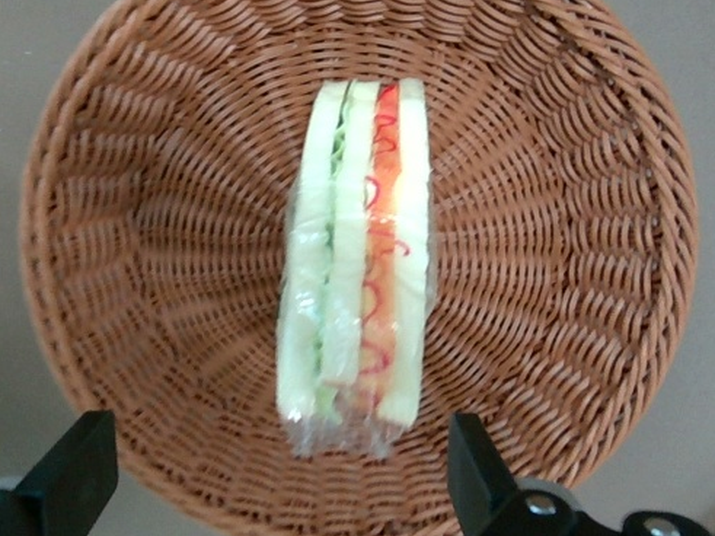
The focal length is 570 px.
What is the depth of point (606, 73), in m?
0.223
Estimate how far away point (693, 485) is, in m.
0.319
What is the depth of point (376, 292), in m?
0.191
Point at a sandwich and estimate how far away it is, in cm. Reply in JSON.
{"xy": [354, 270], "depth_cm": 19.2}
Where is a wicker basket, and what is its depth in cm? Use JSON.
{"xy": [150, 248], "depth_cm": 29.3}
